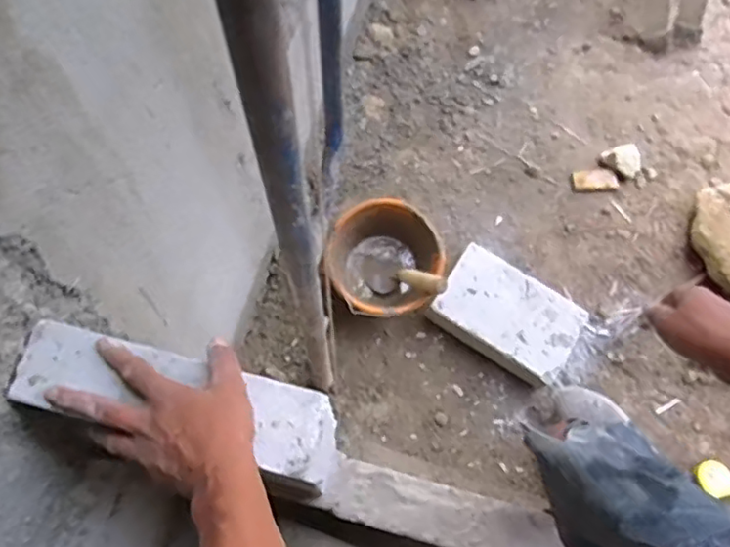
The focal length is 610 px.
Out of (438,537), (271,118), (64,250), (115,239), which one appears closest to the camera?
(271,118)

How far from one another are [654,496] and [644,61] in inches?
59.28

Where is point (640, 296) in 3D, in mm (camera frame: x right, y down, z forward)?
(664, 55, 1464)

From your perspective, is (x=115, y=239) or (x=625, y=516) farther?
(x=115, y=239)

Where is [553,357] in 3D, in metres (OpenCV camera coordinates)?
(0.416, 0.184, 1.340)

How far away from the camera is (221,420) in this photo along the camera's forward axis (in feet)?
1.609

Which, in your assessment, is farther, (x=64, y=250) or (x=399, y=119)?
(x=399, y=119)

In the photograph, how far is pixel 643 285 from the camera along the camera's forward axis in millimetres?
1473

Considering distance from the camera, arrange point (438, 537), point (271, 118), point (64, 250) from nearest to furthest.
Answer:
point (271, 118) → point (64, 250) → point (438, 537)

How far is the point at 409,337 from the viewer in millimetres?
1425

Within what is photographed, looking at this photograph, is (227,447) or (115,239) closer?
(227,447)

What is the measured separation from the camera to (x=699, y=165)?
1604 millimetres

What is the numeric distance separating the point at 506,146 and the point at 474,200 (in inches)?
7.42

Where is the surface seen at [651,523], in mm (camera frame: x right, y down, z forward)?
(261, 228, 554)

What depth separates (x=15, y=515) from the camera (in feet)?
2.013

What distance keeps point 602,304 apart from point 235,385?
1.166 m

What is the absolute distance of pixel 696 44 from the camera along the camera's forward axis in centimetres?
172.0

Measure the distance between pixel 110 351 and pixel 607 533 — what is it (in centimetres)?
49.0

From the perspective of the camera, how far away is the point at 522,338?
1348mm

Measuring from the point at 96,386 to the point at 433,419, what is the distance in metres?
0.935

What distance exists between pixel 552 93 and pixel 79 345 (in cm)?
148.5

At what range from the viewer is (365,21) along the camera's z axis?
1660 millimetres

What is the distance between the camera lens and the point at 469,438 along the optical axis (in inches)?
52.76
